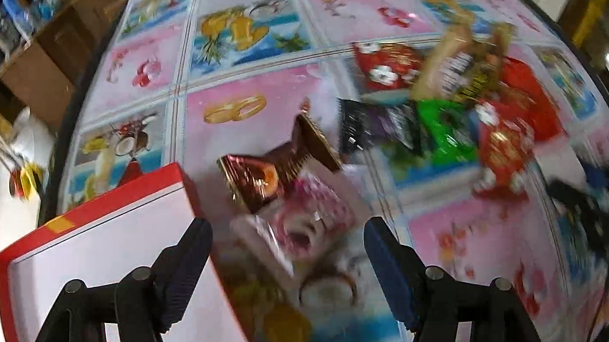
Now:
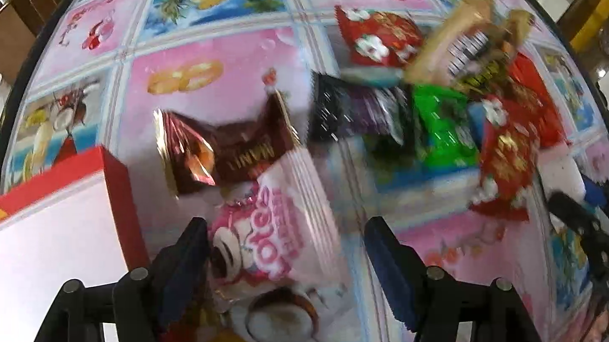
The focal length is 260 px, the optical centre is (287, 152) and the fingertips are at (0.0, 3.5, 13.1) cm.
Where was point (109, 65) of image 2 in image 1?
[164, 100]
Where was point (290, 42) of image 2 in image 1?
[318, 75]
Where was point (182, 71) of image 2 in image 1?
[232, 104]
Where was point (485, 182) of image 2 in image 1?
[485, 172]
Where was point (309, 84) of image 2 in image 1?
[337, 108]
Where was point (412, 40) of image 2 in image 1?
[415, 64]
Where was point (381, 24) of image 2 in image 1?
[389, 54]
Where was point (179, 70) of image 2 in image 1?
[229, 103]
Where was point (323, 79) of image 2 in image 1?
[347, 103]
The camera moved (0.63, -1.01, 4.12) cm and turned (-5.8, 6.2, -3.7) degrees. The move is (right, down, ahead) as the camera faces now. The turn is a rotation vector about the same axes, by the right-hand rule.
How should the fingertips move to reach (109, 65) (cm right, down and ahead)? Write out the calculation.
In image 1: (164, 100)
Lens distortion: too large to triangulate
Depth by eye ≈ 16.6 cm
Right of the camera ≈ -14.5 cm
Down from the camera ≈ -7.1 cm
From the fingertips = (right, down, depth) − fingertips = (-14.5, -7.1, 16.6) − (0.0, 3.5, 13.1) = (-14.5, -10.6, 3.5) cm
Between the fingers? no
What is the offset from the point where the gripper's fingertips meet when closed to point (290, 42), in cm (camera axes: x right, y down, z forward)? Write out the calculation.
In image 1: (318, 75)
Lens distortion: small
Corrected for the turn = (318, 75) rotated by (5.8, -6.2, 3.7) degrees = (296, 47)
Shift in x = 296 − 290 = 6 px, too small to triangulate
Depth by eye ≈ 16.9 cm
Right of the camera ≈ 0.2 cm
Down from the camera ≈ -7.6 cm
From the fingertips = (right, down, depth) − fingertips = (0.2, -7.6, 16.9) − (0.0, 3.5, 13.1) = (0.2, -11.1, 3.8) cm
Between the fingers? no
